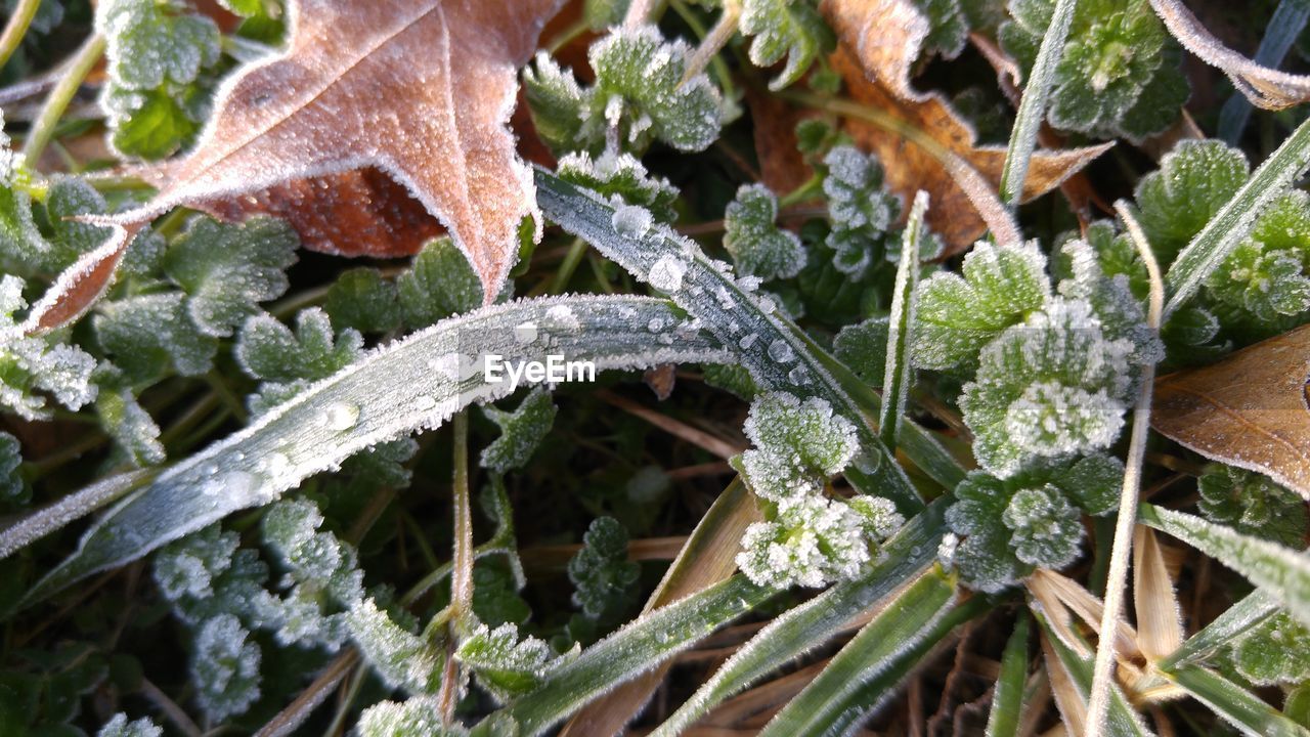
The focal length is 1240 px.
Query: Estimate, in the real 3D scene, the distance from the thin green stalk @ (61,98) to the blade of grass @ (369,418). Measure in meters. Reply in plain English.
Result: About 0.058 m, straight-line.
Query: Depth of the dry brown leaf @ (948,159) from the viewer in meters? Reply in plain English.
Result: Close to 0.140 m.
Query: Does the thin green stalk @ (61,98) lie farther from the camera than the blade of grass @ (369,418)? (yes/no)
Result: Yes
